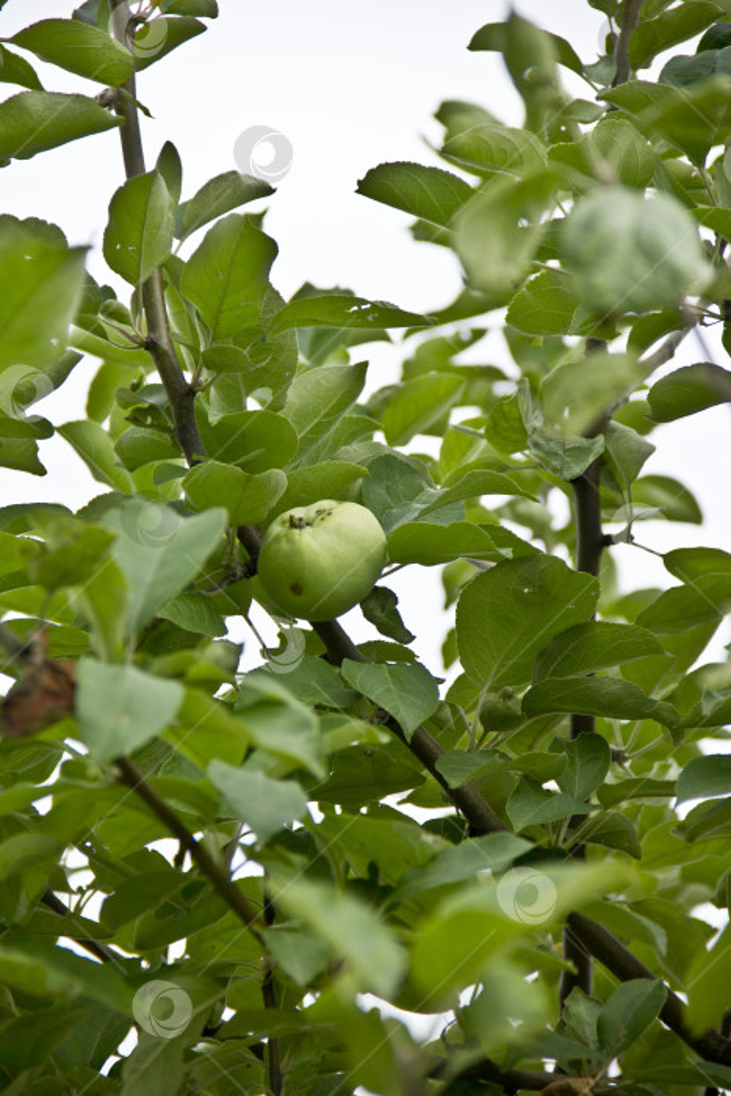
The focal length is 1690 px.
**Question:** How far does the thin twig at (x=191, y=846) lie from the point of view of this shot?
**Answer:** 25 inches.

**Question:** Say how far the thin twig at (x=191, y=846) is from the brown branch at (x=417, y=741).
**Answer:** 9 inches.

**Question:** How much is the distance from the blurred leaf at (x=343, y=313) to the green apple at (x=321, y=558)?
**Answer:** 6 inches.

